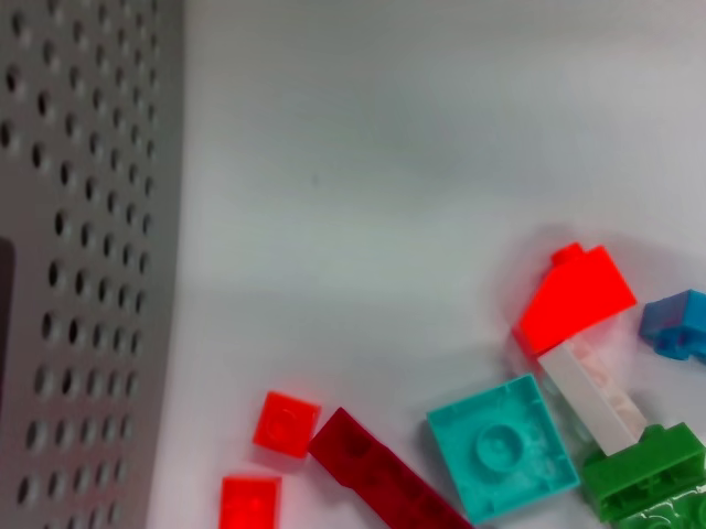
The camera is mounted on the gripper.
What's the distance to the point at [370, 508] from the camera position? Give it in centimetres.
About 19.4 centimetres.

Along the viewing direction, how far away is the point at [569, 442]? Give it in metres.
About 0.191 metres.

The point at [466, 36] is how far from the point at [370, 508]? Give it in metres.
About 0.149 metres.

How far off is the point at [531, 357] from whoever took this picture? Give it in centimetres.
About 19.1 centimetres.

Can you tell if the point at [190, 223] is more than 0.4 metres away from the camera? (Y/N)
N.

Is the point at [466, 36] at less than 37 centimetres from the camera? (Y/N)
Y.

